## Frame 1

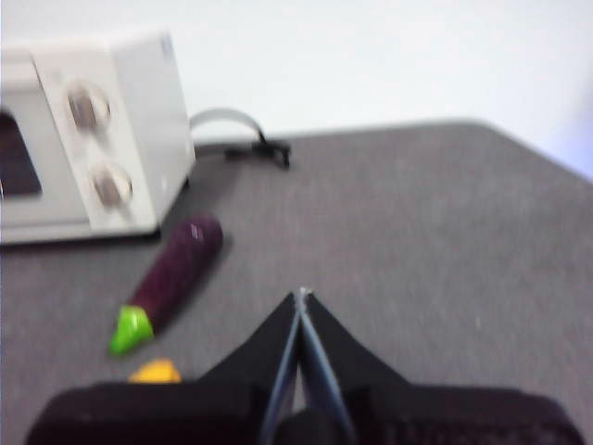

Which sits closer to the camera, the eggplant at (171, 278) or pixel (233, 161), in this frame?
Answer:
the eggplant at (171, 278)
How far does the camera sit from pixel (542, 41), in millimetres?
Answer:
747 mm
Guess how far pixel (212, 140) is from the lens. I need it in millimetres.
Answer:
775 mm
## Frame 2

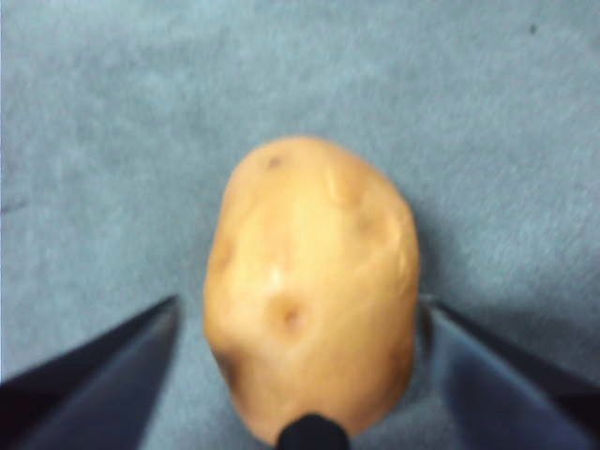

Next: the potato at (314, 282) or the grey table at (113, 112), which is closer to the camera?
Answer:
the potato
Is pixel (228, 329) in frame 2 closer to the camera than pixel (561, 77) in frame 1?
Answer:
yes
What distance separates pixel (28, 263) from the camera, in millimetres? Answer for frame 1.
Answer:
419 mm
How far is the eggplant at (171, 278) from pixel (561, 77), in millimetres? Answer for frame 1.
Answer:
799 mm
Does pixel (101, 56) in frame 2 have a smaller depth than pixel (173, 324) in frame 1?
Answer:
yes
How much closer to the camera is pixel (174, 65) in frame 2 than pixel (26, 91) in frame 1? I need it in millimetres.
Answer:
151 mm
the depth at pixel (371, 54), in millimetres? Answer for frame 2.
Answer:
185 mm
